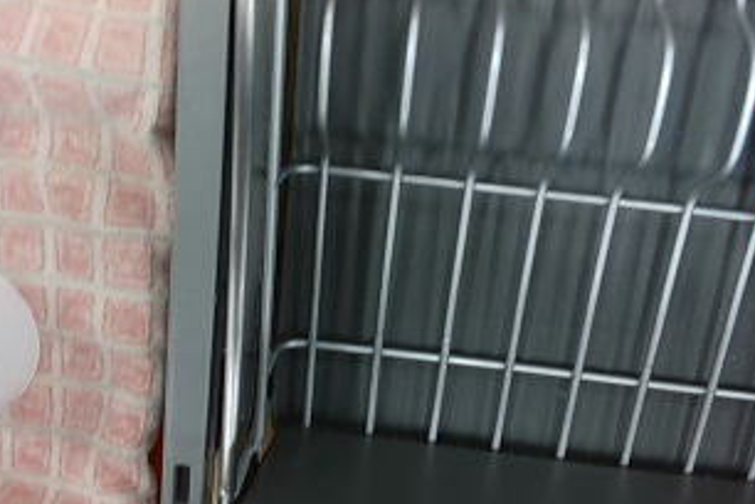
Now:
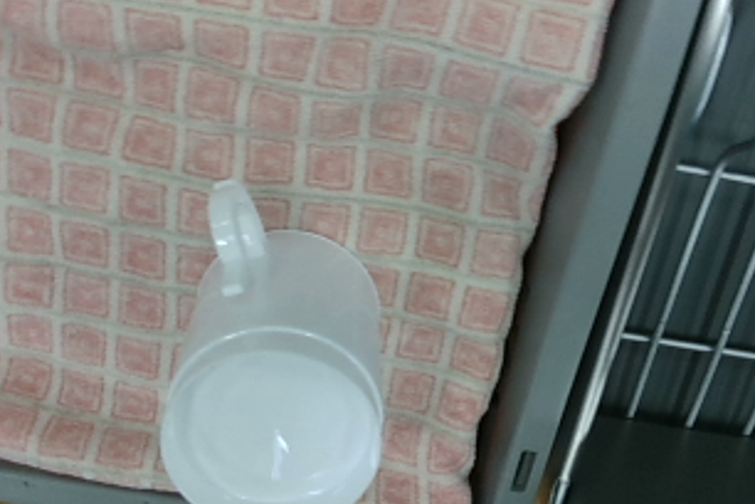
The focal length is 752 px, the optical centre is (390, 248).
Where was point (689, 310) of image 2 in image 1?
[414, 320]
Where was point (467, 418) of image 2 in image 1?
[129, 435]
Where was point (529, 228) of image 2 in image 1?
[166, 235]
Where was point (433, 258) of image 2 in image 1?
[72, 271]
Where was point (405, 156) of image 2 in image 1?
[29, 171]
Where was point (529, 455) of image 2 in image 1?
[185, 470]
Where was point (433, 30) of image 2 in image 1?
[12, 45]
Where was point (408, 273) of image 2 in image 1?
[53, 287]
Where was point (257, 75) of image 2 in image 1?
out of view
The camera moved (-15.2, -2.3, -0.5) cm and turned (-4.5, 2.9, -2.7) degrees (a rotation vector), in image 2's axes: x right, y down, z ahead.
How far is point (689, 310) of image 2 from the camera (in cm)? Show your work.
Same point in image 1: (414, 320)
Lens distortion: small
Without the rotation = (414, 320) rotated by (4.5, -2.9, 2.7) degrees = (374, 261)
Disparity in x = 374 - 689 = -315 px
Pixels from centre = 374 - 390 = -16 px
Depth = (focal length · move right - pixels from centre · move ahead) / disparity = (752 · (-15.2) - (-16) · (-0.5)) / (-315) = (-11430.4 - 8) / (-315) = -11438.4 / (-315) = 36.3 cm
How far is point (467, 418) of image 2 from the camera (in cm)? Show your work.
Same point in image 1: (129, 435)
Lens distortion: small
Without the rotation = (129, 435) rotated by (4.5, -2.9, 2.7) degrees = (83, 363)
Disparity in x = 83 - 467 = -384 px
Pixels from centre = 83 - 390 = -307 px
Depth = (focal length · move right - pixels from centre · move ahead) / disparity = (752 · (-15.2) - (-307) · (-0.5)) / (-384) = (-11430.4 - 153.5) / (-384) = -11583.9 / (-384) = 30.2 cm
